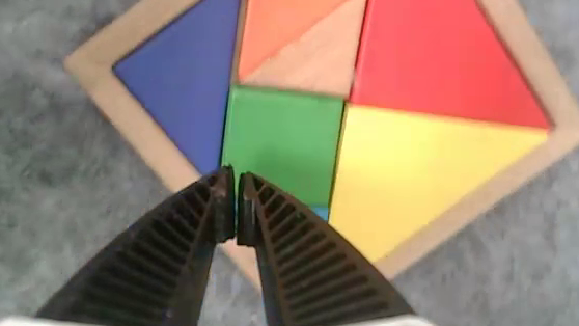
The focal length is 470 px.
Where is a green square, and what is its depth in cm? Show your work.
Position in the image: (281, 140)
Edge pixels: (224, 142), (335, 158)
Size in the image = sqrt((335 - 224)^2 + (158 - 142)^2) = 112 px
Real size ≈ 3.6 cm
Depth = focal length * real size / size in the image = 470 * 3.6 / 112 = 15.1 cm
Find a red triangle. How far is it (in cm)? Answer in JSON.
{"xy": [437, 35], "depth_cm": 14.4}
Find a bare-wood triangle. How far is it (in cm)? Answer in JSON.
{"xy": [312, 62], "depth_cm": 14.3}
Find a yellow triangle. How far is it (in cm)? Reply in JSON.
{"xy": [429, 164], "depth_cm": 15.1}
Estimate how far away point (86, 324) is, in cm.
7.7
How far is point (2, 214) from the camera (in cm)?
14.9
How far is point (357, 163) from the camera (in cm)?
15.0
